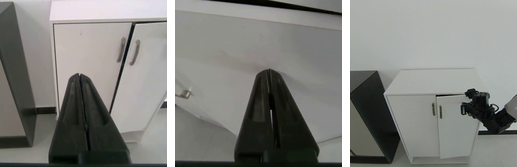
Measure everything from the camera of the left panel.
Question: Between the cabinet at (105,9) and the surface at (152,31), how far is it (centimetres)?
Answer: Approx. 16.3 centimetres.

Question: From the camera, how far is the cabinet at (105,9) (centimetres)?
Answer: Approx. 51.1 centimetres.

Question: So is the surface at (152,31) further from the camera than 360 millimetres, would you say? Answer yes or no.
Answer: Yes.

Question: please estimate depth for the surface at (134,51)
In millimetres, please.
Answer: Approx. 518 millimetres.

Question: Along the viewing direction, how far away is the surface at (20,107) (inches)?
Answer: Approx. 24.9 inches.

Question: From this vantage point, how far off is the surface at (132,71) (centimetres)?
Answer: Approx. 57.3 centimetres.

